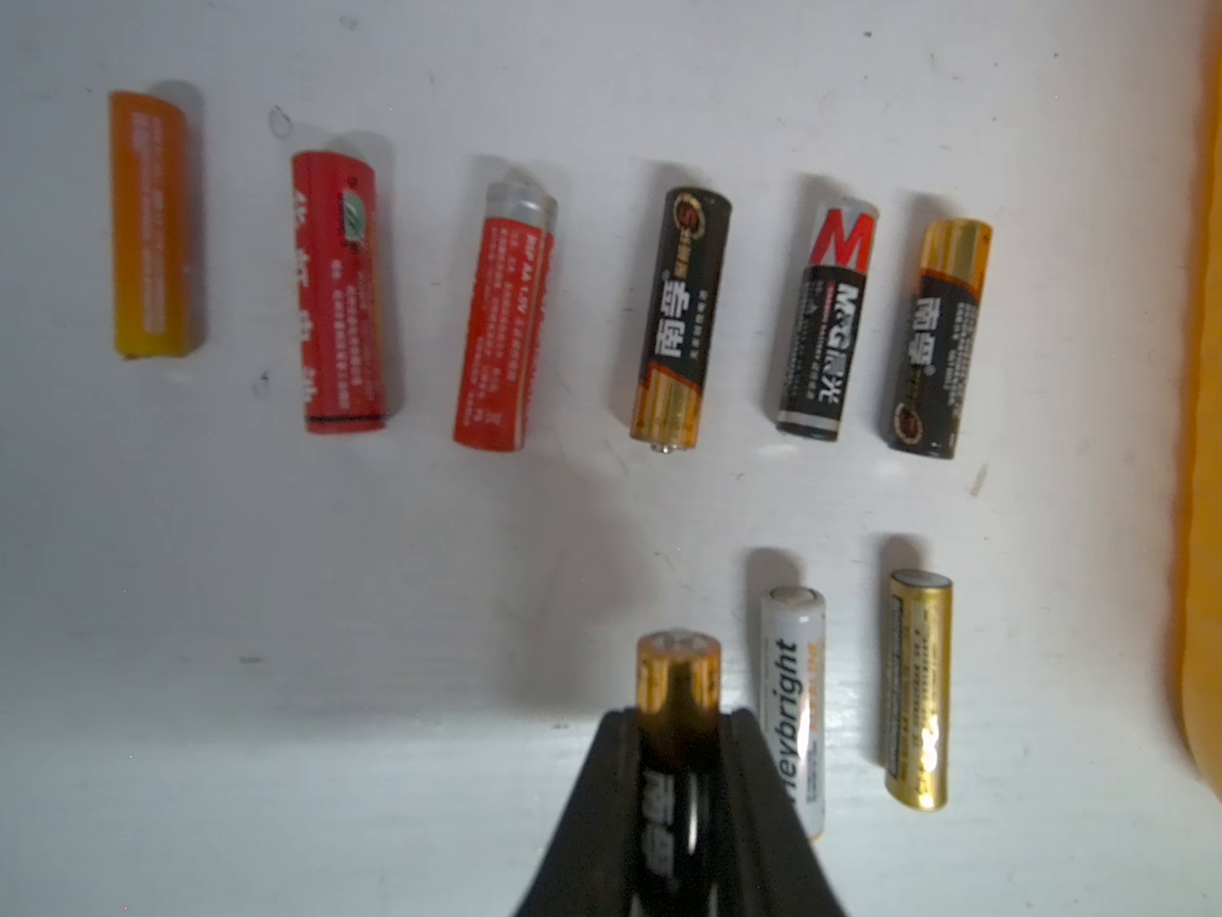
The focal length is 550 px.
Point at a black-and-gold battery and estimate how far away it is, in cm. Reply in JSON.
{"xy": [674, 360], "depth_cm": 10.7}
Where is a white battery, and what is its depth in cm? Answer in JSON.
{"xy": [794, 606], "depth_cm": 11.6}
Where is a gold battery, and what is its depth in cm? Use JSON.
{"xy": [917, 589], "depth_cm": 12.0}
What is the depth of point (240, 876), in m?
0.111
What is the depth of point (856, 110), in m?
0.124
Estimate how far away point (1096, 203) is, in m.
0.133
